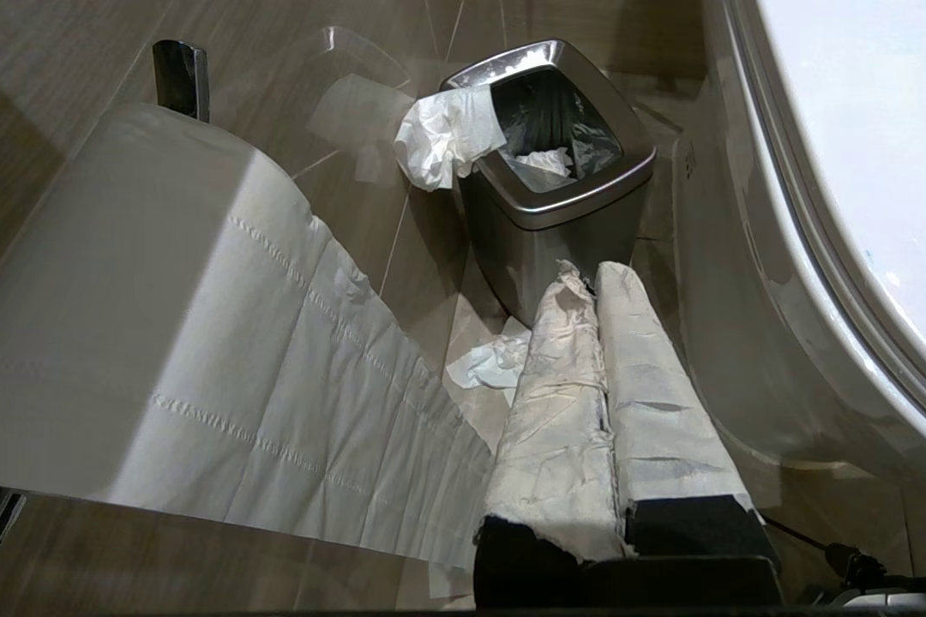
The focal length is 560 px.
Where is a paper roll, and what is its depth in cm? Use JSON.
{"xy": [161, 301], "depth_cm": 14.0}
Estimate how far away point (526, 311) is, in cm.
72.8
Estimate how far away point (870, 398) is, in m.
0.333
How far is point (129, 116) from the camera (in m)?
0.148
